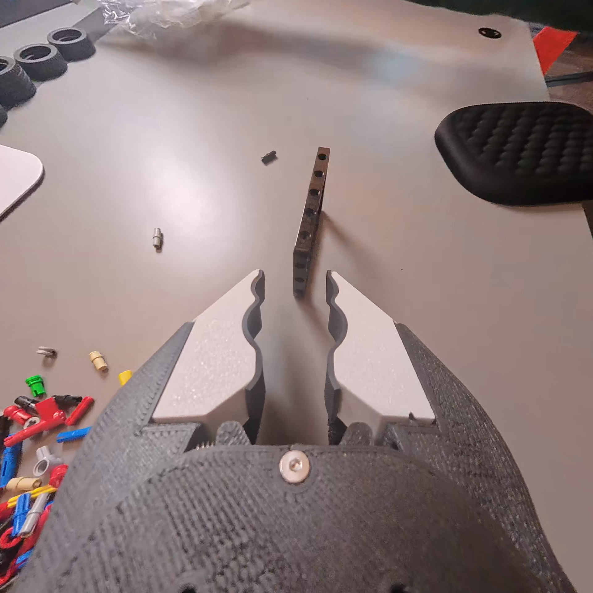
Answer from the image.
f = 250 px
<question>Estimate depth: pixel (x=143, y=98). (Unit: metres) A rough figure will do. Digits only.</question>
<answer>0.27</answer>
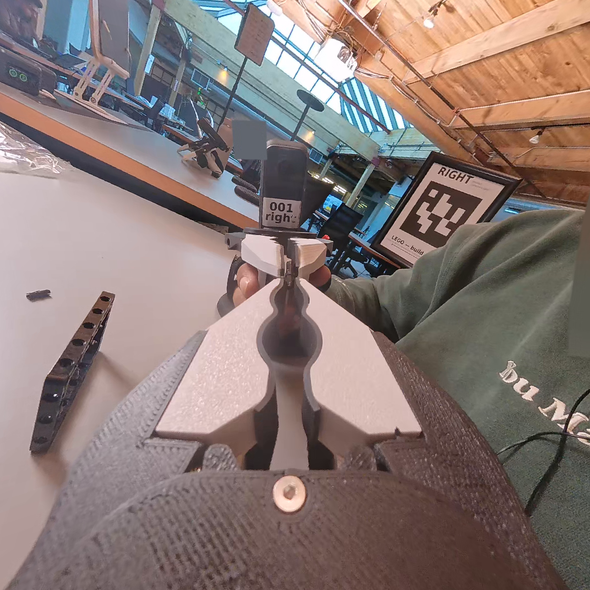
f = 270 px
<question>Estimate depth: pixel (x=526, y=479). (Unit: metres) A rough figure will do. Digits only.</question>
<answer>0.18</answer>
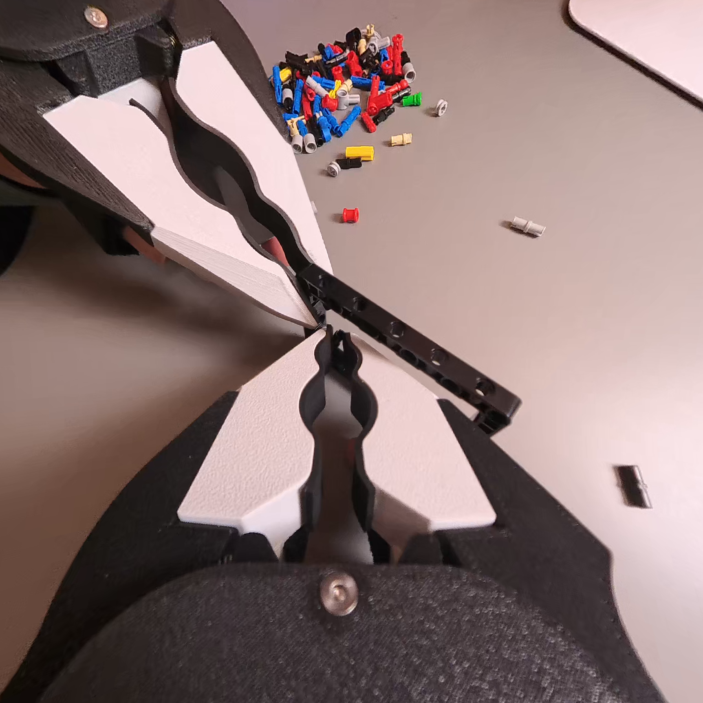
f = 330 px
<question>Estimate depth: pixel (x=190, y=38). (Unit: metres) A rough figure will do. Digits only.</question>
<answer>0.12</answer>
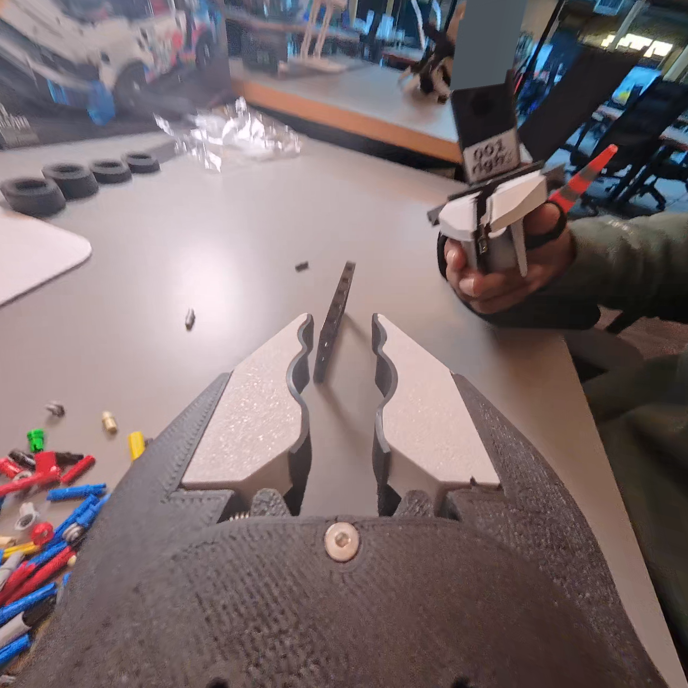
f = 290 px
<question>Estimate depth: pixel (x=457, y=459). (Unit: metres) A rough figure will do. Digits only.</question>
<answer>0.07</answer>
